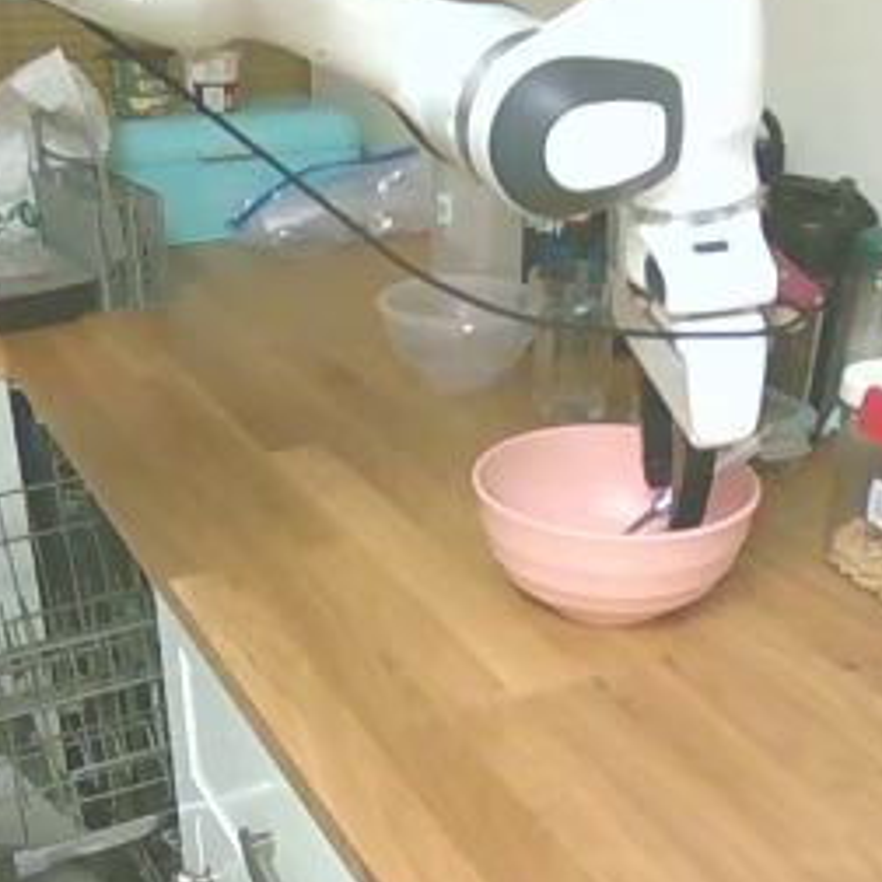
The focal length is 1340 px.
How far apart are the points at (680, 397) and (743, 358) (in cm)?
5.1
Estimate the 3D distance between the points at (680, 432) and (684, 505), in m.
0.053
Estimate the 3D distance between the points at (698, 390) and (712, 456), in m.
0.085
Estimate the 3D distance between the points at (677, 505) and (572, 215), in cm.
21.7
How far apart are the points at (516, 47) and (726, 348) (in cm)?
19.8
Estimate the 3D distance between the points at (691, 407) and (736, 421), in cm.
2.9
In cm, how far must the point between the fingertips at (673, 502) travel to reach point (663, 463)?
3.8
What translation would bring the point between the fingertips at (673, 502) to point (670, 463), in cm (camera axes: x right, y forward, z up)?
0.2, 2.4, 2.9
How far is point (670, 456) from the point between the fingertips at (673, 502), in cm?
4.0
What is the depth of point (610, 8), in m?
0.703
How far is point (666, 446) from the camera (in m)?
0.936
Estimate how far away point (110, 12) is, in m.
0.611
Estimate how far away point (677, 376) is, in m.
0.801
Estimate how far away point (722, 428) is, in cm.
77.7
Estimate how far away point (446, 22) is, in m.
0.772
